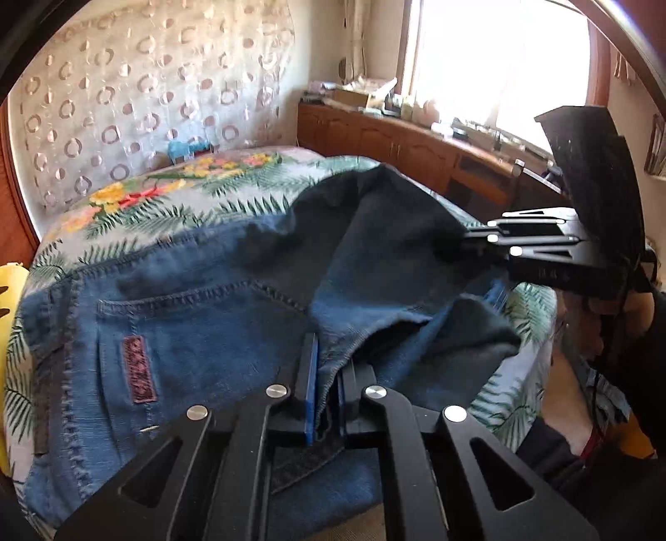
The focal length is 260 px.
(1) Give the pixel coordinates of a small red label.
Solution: (139, 370)
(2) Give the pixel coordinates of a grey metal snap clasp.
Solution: I can't see the grey metal snap clasp here.
